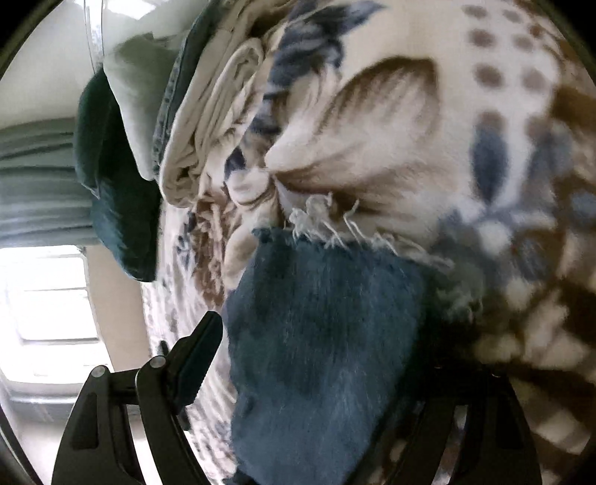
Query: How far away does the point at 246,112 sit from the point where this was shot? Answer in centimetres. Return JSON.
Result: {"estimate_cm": 17.3}
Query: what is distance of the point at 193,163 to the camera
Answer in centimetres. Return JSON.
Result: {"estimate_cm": 23.9}
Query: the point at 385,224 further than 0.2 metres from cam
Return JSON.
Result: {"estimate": false}
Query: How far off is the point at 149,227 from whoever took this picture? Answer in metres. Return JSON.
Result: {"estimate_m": 0.596}
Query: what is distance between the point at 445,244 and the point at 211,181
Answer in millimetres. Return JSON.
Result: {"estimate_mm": 222}
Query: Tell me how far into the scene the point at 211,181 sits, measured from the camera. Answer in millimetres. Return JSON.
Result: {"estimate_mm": 224}
